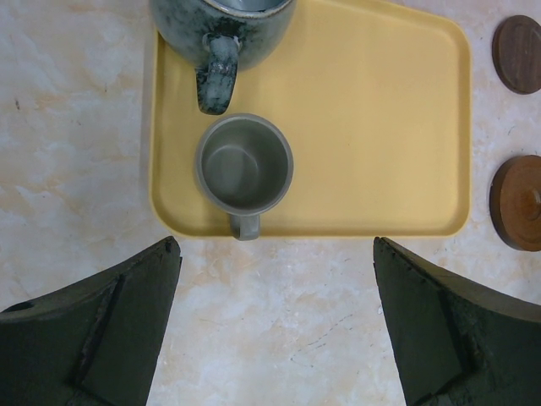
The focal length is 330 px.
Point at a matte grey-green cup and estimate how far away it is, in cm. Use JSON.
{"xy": [245, 165], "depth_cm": 26.4}
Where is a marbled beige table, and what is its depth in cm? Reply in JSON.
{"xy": [279, 338], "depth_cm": 27.8}
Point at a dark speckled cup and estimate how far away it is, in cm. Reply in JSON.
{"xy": [221, 25], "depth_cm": 18.5}
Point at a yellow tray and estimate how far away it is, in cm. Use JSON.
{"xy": [380, 127], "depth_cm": 31.4}
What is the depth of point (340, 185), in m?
0.30
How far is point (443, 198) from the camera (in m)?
0.34
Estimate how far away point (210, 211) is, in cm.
26.0
